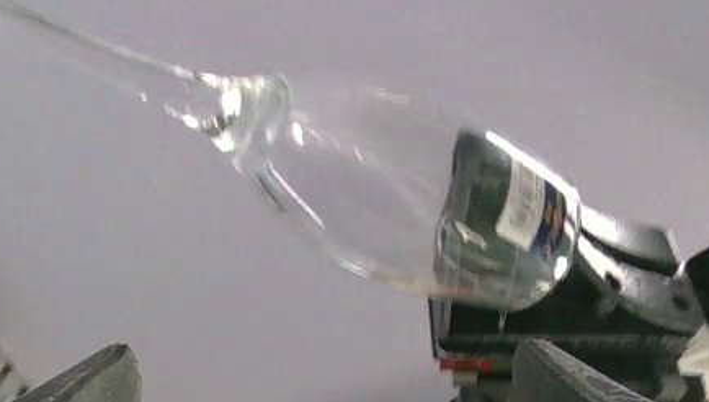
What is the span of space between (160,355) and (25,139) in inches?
9.72

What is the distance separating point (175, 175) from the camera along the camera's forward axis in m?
0.637

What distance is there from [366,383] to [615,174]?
32.3 cm

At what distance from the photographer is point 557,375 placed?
0.119 m

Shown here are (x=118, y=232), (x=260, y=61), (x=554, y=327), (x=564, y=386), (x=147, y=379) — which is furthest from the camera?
(x=147, y=379)

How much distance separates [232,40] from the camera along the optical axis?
23.53 inches

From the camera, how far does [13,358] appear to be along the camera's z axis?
695mm

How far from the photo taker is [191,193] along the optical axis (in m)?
0.644

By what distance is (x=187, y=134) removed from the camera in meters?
0.623

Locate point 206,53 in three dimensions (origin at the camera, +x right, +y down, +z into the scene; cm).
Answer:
(-12.4, -12.2, 60.0)

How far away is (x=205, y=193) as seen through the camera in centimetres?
64.5

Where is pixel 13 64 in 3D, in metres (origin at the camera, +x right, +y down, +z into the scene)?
(-0.287, -0.114, 0.594)

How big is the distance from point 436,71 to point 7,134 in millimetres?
379

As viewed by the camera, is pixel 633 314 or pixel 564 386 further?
pixel 633 314

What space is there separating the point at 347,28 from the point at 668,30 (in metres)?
0.274

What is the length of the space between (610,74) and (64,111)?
18.69 inches

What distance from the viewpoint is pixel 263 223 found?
2.166 ft

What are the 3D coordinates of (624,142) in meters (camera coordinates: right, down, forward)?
(0.245, -0.051, 0.653)

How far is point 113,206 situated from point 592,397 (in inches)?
23.52

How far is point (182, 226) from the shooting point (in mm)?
655

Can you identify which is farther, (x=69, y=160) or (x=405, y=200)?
(x=69, y=160)

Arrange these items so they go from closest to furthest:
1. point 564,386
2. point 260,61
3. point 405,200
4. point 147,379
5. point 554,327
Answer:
point 564,386, point 405,200, point 554,327, point 260,61, point 147,379

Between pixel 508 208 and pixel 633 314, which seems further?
pixel 633 314
